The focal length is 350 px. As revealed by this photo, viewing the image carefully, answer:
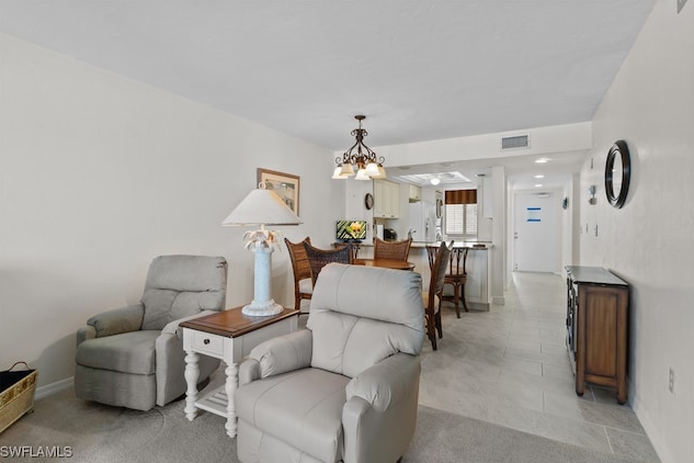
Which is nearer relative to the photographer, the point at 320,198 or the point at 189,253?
the point at 189,253

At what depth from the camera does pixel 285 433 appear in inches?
58.6

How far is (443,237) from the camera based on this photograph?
28.8 ft

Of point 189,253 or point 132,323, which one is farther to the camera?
point 189,253

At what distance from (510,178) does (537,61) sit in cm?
462

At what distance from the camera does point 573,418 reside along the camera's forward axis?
7.39 feet

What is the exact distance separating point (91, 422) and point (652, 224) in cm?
353

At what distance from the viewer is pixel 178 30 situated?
223 cm

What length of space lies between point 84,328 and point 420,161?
4.30m

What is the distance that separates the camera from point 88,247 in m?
2.71

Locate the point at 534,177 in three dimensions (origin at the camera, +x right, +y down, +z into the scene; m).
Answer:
(3.71, -1.07, 7.00)

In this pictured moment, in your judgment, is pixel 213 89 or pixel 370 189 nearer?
pixel 213 89

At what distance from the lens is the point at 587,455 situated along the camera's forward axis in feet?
6.17

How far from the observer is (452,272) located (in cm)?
508

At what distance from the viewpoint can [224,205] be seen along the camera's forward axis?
386 cm

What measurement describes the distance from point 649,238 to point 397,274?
152 centimetres

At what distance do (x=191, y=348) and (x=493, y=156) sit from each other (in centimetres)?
421

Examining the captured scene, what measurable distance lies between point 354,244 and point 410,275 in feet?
11.7

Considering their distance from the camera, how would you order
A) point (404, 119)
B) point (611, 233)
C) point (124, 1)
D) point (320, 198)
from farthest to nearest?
point (320, 198), point (404, 119), point (611, 233), point (124, 1)

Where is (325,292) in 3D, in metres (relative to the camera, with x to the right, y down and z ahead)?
(-0.13, 0.37, 2.14)

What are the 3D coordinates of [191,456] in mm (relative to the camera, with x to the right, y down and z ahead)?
(-810, 1172, 1848)

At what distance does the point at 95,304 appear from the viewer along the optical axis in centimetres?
277

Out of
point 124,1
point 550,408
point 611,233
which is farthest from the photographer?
point 611,233
